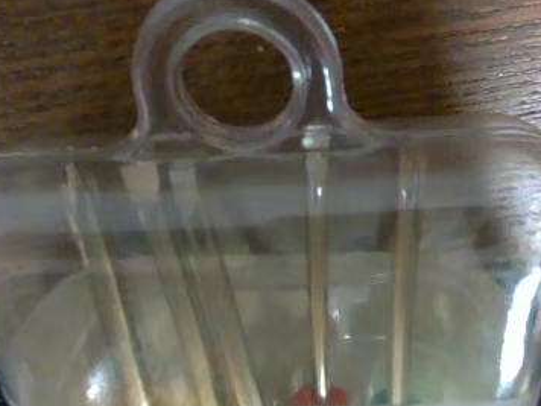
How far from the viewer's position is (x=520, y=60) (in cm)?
7.2

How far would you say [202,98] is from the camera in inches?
2.95

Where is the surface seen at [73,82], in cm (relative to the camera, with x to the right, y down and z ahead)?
(-2.9, -1.8, 7.4)

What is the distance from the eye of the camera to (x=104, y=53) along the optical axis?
72mm

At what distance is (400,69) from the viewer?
0.238 ft

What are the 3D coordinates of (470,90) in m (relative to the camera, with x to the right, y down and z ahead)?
(0.031, -0.017, 0.074)

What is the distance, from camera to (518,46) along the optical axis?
0.071 meters

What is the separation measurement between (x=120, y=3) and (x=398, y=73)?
0.041 meters

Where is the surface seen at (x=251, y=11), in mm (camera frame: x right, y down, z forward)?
(-3, -27, 69)

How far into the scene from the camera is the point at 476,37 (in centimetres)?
7.0

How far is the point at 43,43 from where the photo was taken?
0.071m

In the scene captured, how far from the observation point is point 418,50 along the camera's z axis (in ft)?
0.234

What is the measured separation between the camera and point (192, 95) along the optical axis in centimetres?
7.5

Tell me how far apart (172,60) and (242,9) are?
0.041 feet
